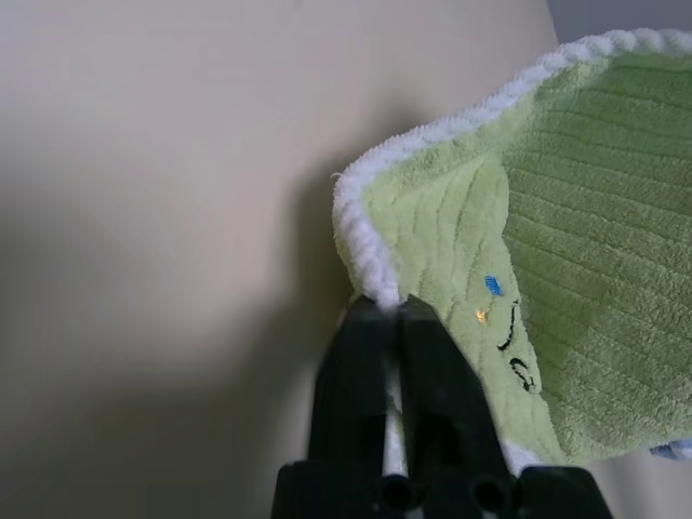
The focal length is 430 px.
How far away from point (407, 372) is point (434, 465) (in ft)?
0.055

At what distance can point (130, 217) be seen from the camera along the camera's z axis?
0.114m

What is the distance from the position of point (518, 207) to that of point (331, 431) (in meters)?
0.150

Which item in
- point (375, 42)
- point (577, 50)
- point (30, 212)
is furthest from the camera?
point (375, 42)

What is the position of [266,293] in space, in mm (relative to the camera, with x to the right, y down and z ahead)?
(-25, 9, 139)

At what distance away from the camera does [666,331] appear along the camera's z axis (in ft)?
0.519

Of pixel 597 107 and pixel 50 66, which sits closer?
pixel 50 66

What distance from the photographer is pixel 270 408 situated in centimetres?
12.9

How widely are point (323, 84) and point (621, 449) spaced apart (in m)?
0.202

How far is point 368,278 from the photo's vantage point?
109mm

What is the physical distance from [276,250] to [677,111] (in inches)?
5.66

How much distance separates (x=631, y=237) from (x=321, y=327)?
0.403 ft

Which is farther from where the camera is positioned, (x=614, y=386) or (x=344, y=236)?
(x=614, y=386)

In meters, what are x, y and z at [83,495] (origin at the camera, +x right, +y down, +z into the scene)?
(-0.056, 0.049, 0.092)

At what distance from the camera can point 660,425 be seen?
15.9 centimetres

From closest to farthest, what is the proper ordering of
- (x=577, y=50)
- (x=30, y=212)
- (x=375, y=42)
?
(x=30, y=212) → (x=577, y=50) → (x=375, y=42)

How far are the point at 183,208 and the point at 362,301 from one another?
6.2 cm

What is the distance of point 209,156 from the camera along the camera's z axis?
0.141 meters

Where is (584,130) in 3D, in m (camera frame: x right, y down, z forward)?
(0.092, -0.052, 0.160)

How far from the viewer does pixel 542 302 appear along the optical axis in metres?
0.185

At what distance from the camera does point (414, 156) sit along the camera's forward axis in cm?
14.1

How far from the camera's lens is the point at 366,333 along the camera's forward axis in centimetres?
9.1

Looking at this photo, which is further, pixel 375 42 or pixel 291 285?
pixel 375 42
